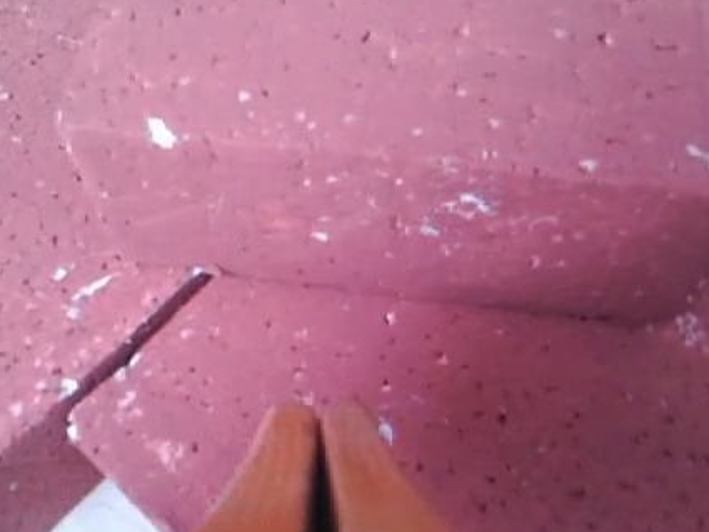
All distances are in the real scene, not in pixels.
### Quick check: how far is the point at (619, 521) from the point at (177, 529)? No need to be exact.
8cm

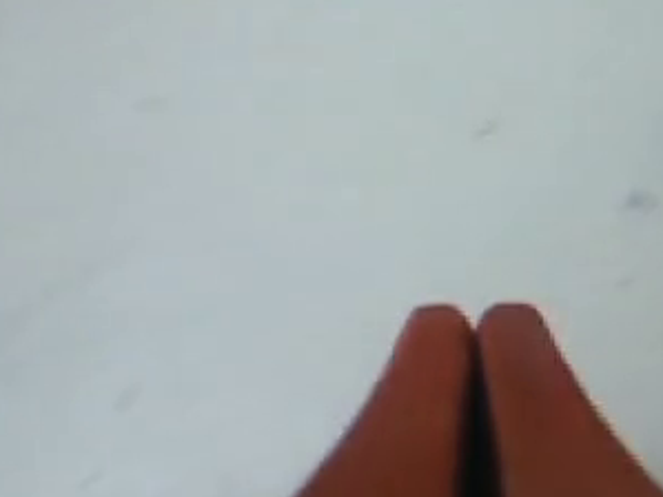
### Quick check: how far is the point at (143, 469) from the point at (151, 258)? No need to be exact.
4cm

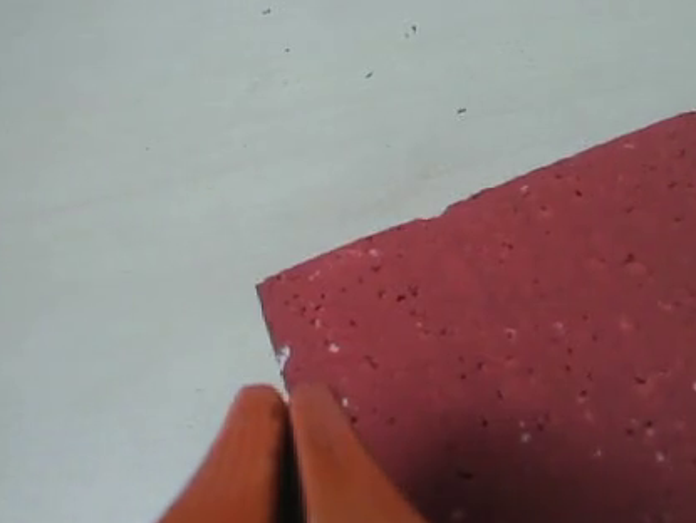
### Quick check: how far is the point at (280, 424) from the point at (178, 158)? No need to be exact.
17cm

